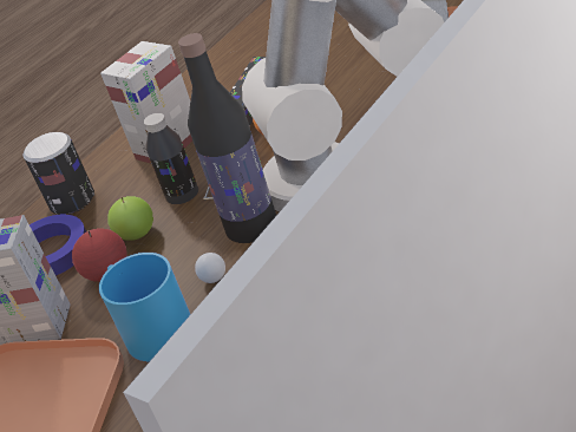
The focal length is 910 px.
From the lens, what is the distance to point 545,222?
1.086 meters

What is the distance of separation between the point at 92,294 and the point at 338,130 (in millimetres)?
401

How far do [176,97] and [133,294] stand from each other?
1.307ft

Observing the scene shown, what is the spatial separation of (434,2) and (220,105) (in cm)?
37.0

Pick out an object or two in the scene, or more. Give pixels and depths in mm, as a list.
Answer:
- bottle (226, 149): 1158 mm
- box (7, 281): 1128 mm

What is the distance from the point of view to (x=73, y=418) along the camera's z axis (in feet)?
3.539

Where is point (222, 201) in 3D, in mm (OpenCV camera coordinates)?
(-87, -20, 1217)

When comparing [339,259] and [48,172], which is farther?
[48,172]

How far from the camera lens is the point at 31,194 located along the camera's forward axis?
2828 millimetres

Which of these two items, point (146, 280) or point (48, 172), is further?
point (48, 172)

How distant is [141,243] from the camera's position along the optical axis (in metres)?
1.310

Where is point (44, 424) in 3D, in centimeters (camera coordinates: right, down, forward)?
(-28.5, 24.3, 108.2)

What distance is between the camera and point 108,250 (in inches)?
48.20

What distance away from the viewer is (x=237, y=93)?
150.2 centimetres

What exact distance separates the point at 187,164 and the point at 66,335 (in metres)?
0.306

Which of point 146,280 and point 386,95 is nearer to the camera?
point 386,95

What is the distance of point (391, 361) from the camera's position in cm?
80.1

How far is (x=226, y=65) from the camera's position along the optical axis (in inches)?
65.50
